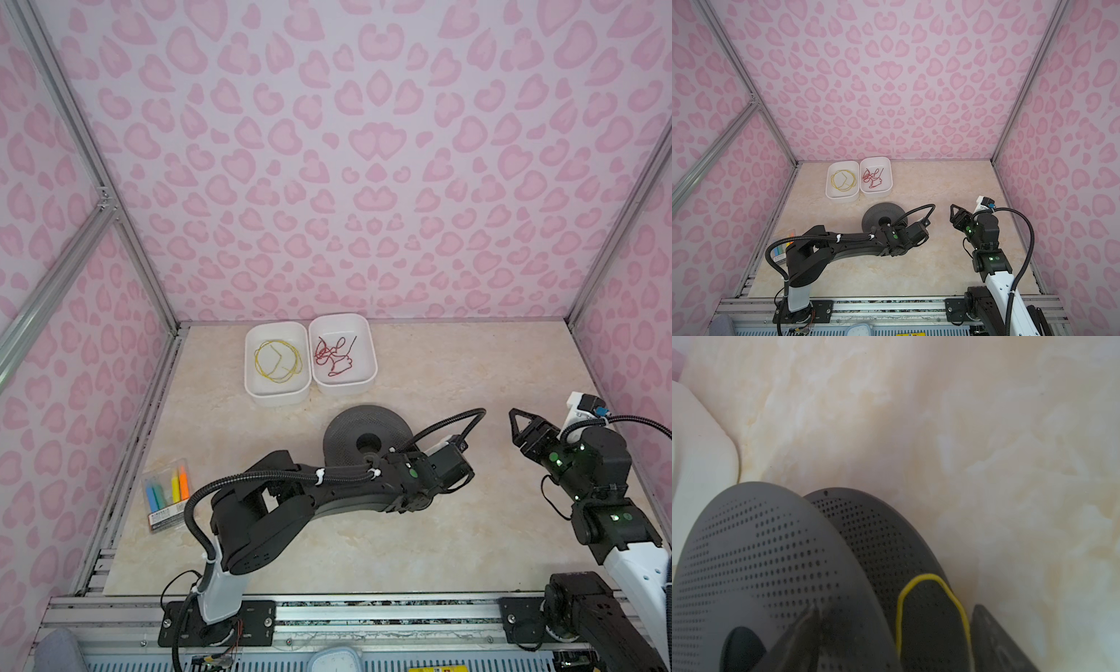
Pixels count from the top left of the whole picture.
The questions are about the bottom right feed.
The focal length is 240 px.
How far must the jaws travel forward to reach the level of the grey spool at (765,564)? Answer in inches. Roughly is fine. 1 inch
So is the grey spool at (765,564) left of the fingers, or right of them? Left
